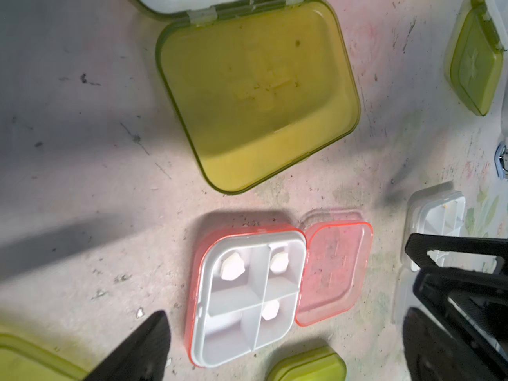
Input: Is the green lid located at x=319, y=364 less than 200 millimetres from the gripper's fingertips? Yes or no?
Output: yes
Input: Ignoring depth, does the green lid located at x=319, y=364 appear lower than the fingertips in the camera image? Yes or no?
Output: yes
